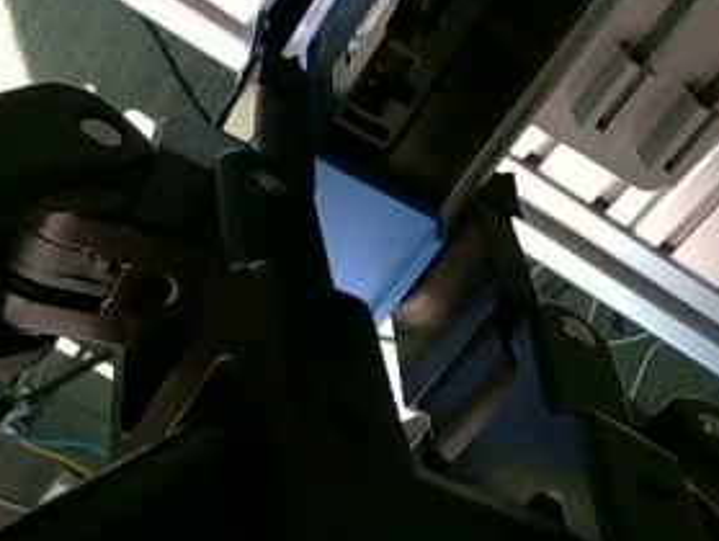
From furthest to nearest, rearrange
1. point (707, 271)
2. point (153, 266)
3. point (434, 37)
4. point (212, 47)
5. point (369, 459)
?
point (707, 271) → point (212, 47) → point (434, 37) → point (153, 266) → point (369, 459)

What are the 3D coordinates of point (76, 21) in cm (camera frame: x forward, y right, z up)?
(127.2, -36.2, 31.8)

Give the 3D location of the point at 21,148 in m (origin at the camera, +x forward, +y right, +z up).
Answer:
(0.097, -0.033, 0.012)

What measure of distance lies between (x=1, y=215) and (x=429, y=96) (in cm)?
6.0

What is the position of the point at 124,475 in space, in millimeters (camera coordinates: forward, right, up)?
(77, -18, -16)

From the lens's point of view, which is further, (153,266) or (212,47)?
(212,47)

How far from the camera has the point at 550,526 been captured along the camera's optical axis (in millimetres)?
90

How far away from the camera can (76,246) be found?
10.2 centimetres

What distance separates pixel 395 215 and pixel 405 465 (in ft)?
0.175

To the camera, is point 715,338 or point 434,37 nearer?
point 434,37

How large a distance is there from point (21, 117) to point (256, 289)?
31 mm

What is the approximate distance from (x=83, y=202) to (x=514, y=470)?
53 mm

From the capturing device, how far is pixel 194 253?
107 millimetres

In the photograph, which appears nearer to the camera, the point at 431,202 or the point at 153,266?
the point at 153,266

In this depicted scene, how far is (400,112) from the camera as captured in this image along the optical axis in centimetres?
13.2

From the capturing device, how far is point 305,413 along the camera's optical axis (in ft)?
0.270

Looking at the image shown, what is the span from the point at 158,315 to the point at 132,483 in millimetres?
35

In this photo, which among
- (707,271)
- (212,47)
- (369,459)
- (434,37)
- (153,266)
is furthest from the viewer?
(707,271)

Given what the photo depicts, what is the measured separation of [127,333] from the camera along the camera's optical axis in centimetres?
10.9

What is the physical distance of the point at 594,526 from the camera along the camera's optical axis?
0.091 metres

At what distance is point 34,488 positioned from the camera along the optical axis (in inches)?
62.75

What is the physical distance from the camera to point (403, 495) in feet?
0.265
